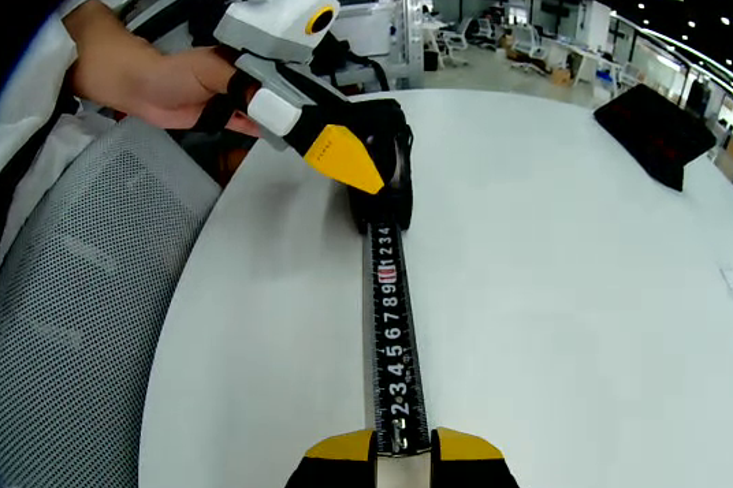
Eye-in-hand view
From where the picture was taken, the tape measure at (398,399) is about 0.12 metres away.
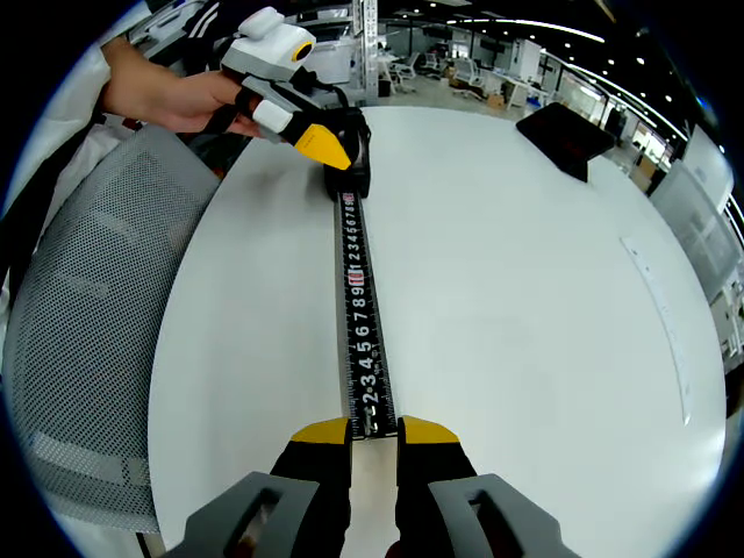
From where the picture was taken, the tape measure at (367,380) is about 0.12 metres away.
